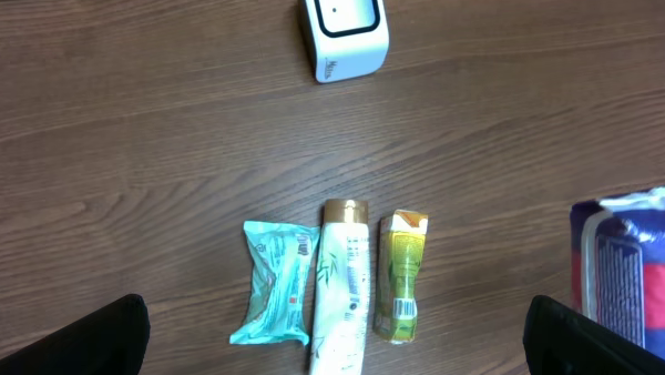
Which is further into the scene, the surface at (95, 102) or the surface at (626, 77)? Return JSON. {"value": "surface at (626, 77)"}
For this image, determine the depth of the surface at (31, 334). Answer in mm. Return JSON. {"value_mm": 356}
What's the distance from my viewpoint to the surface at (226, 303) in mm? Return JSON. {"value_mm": 390}
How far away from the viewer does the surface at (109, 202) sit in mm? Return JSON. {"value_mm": 392}
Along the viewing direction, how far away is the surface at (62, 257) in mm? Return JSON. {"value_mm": 374}
